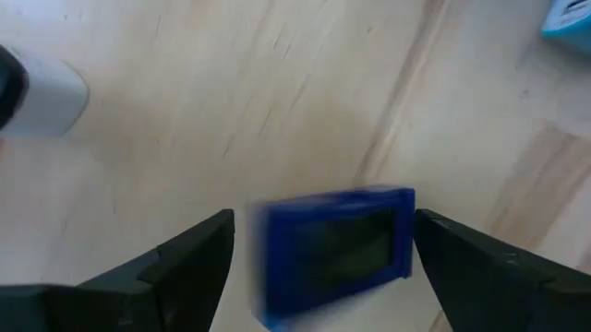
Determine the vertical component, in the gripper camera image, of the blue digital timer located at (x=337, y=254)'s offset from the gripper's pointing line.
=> Down 0.4in.
